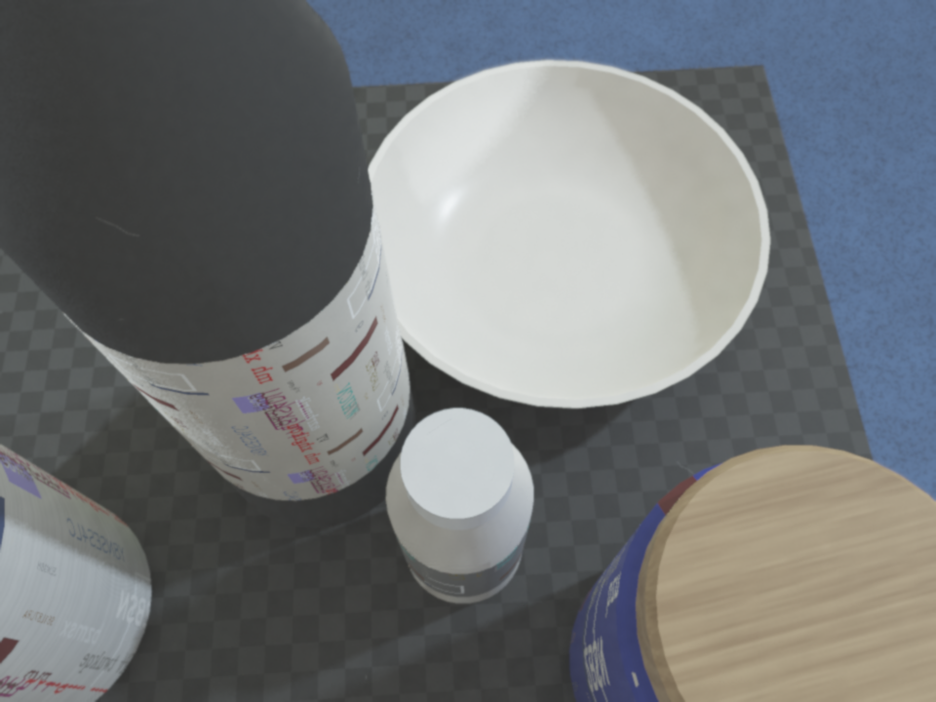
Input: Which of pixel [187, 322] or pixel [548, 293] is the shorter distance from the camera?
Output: Pixel [187, 322] sits closer.
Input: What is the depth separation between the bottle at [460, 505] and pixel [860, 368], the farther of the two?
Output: Around 1062 mm, I think.
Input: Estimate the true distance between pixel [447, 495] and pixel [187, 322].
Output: Roughly 85 mm.
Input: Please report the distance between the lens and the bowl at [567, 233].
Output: 359 mm.
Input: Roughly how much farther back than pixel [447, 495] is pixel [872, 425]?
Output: by 1021 mm
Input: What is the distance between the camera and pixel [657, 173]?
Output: I'd estimate 360 mm.
